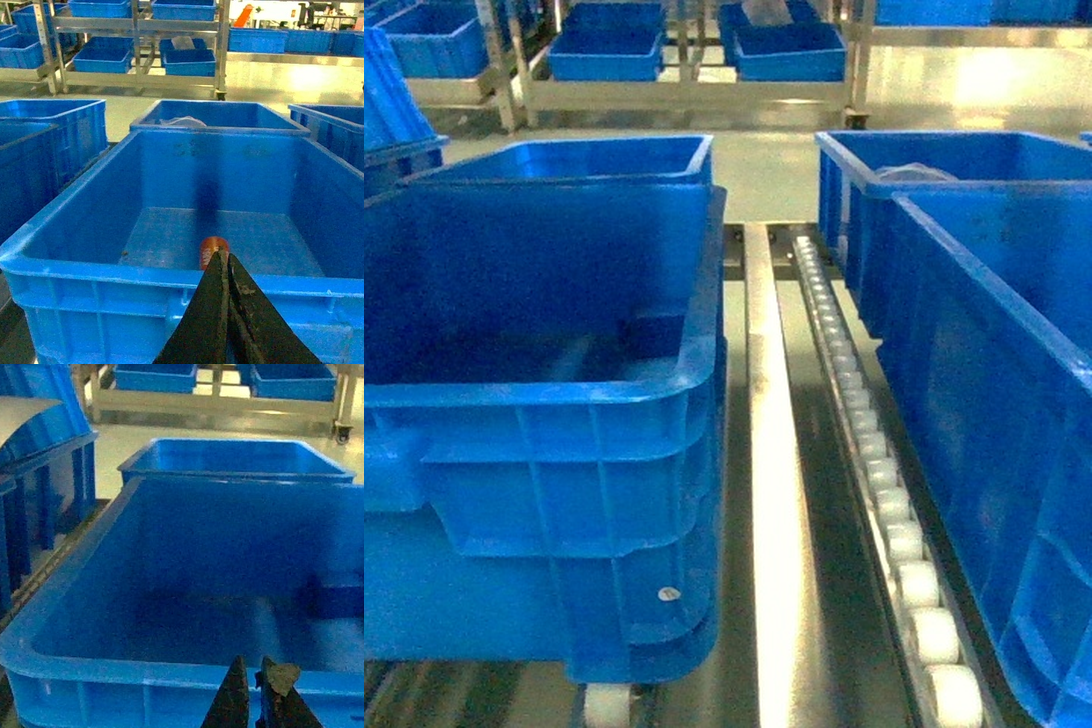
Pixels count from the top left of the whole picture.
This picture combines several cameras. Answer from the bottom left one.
Q1. distance camera the spot at pixel (276, 701)
A1. Approx. 8.4 centimeters

Q2. distance camera the spot at pixel (16, 518)
A2. Approx. 62.6 centimeters

Q3. distance camera the small blue block at (339, 595)
A3. Approx. 54.8 centimeters

Q4. distance camera the spot at pixel (213, 610)
A4. Approx. 58.3 centimeters

